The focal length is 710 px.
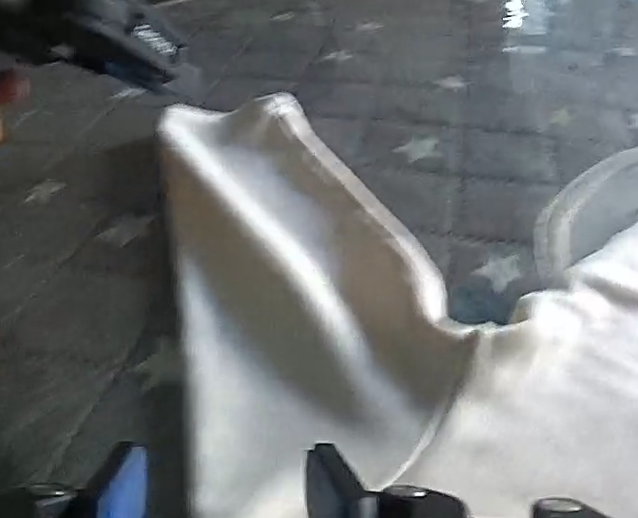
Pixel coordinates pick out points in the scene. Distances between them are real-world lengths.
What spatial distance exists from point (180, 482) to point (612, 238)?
0.743 ft

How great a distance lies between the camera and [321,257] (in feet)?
0.966

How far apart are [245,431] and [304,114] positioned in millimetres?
244

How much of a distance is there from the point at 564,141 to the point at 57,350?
0.299 metres

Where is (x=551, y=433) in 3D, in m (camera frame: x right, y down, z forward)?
(0.075, 0.055, 0.213)

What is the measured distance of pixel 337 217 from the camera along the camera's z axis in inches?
12.61

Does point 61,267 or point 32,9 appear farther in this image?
point 61,267

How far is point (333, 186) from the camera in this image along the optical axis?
0.337 m

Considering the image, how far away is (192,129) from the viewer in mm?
377

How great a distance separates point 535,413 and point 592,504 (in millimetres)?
38

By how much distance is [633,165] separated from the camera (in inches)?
14.59

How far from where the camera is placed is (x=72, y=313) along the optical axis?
26.8 cm

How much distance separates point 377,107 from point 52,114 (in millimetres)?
206

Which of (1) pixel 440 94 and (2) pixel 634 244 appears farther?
(1) pixel 440 94

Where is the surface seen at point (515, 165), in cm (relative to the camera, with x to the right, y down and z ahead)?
(10.6, -5.0, 36.6)

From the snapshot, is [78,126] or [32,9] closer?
[32,9]

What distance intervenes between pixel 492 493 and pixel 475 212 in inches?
6.43

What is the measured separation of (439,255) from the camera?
11.90 inches

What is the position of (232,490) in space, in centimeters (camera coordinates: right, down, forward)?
(-2.4, 6.7, 19.4)

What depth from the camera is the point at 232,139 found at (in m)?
0.380

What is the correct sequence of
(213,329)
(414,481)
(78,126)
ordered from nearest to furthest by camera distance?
(414,481) → (213,329) → (78,126)

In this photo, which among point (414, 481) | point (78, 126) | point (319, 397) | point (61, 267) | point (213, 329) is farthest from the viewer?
point (78, 126)

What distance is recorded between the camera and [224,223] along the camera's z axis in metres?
0.312
